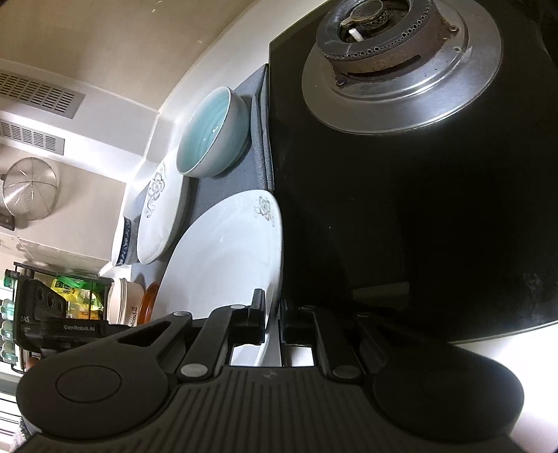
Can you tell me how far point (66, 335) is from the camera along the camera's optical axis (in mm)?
178

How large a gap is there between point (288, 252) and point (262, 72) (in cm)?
25.5

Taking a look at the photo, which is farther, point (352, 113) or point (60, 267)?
point (60, 267)

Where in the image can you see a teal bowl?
[209,136]

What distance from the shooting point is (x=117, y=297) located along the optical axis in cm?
45.0

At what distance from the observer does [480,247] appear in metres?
0.101

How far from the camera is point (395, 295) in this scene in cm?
13.3

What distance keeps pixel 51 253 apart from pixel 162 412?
2.383 ft

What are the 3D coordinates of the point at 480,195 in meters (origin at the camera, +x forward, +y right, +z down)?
(0.104, 0.111, -0.020)

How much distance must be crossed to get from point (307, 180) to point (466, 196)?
0.123 metres

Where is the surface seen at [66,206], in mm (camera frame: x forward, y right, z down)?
(491, -504, -65)

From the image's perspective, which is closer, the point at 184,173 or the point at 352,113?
the point at 352,113

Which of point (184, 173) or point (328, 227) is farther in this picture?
point (184, 173)

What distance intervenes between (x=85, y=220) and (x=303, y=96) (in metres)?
0.583

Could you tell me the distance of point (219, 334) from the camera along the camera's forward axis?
75mm

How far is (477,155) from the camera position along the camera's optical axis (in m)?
0.106

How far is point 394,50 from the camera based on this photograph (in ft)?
0.415

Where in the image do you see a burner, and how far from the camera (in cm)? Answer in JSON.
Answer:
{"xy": [394, 56], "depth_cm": 13.0}

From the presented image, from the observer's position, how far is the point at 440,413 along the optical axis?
1.39 inches
